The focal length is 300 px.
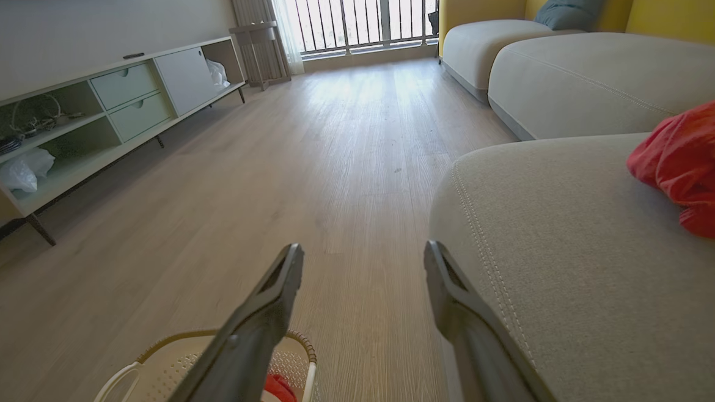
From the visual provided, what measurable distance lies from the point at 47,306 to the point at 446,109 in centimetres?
179.5

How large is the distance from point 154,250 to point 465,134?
1.287m

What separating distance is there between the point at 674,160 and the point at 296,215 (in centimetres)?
91.6

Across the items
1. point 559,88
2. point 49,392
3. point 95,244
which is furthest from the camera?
point 95,244

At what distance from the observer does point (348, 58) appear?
10.470 ft

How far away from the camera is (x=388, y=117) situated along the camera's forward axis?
1.703 meters

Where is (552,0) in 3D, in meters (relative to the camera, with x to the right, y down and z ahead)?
(1.019, -1.048, 1.536)

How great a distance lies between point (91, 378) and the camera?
0.621 metres

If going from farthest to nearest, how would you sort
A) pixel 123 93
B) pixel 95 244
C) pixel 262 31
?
pixel 262 31, pixel 123 93, pixel 95 244

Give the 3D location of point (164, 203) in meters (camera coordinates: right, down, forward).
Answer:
(-0.788, 0.009, 1.237)

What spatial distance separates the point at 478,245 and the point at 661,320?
0.146m

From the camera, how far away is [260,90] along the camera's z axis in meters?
2.854

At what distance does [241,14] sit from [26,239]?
2.600 meters

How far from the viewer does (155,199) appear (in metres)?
1.277

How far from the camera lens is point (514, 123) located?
3.878 feet

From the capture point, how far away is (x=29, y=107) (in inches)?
43.77

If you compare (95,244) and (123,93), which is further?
(123,93)

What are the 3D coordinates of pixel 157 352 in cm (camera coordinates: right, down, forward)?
(-30.8, 23.4, 46.1)

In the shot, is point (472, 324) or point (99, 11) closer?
point (472, 324)

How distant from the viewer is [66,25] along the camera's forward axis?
4.444 feet

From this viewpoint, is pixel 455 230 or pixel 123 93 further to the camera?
pixel 123 93

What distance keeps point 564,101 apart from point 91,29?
82.90 inches

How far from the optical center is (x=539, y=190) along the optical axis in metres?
0.328
